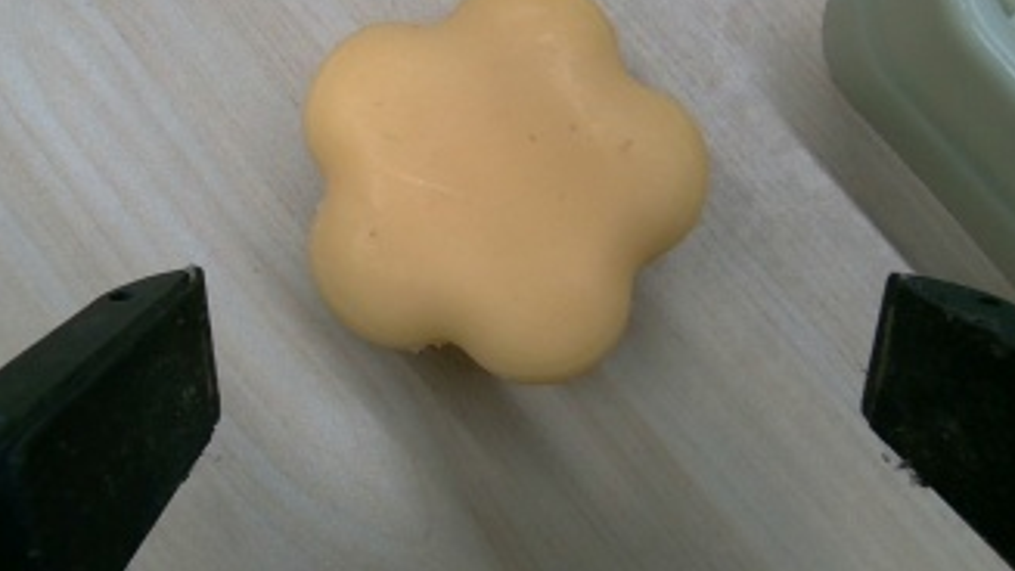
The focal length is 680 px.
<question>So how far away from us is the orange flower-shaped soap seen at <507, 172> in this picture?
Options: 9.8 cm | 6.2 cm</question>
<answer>9.8 cm</answer>
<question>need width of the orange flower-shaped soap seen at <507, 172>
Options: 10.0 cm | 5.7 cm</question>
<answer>5.7 cm</answer>
